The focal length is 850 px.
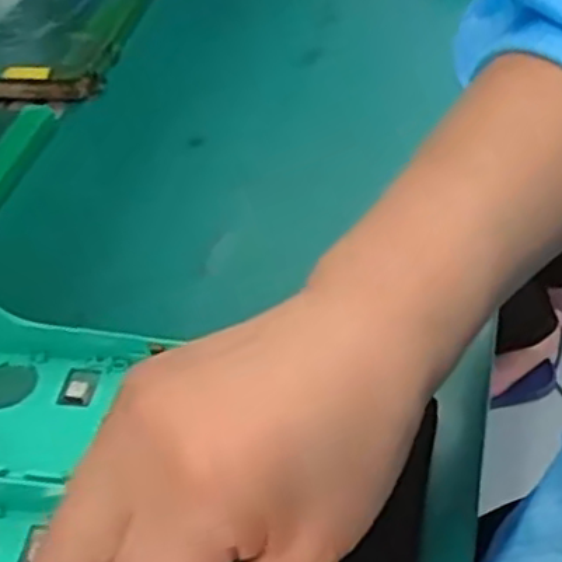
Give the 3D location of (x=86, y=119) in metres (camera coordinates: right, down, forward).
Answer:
(-0.129, -0.108, 0.586)

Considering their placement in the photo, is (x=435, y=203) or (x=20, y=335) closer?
(x=435, y=203)

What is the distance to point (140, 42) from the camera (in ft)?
2.044

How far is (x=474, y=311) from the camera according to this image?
10.05 inches

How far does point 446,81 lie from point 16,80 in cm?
31.4

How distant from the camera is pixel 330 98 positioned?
2.128 ft

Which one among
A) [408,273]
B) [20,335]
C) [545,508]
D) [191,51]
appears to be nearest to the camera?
[408,273]

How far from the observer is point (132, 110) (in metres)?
0.605

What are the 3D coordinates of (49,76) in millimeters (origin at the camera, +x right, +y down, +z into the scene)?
(-151, -135, 581)

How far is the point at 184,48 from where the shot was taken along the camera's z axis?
2.080 ft

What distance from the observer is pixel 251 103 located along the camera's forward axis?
0.639m

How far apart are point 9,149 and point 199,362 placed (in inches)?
13.66

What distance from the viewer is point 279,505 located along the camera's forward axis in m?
0.213

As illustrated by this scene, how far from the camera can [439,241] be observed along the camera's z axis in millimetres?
252

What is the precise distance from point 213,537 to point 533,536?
0.183 meters

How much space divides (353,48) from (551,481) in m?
0.401

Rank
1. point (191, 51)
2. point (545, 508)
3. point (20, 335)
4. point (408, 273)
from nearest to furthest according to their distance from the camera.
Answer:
point (408, 273) → point (545, 508) → point (20, 335) → point (191, 51)

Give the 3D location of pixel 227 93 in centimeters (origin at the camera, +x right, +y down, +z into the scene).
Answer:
(-3.8, -13.9, 63.6)

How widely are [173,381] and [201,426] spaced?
19 mm

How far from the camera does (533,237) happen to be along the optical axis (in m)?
0.270

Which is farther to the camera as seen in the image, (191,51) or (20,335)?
(191,51)

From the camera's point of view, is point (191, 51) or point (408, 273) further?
point (191, 51)

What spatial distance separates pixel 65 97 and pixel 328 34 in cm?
19.9
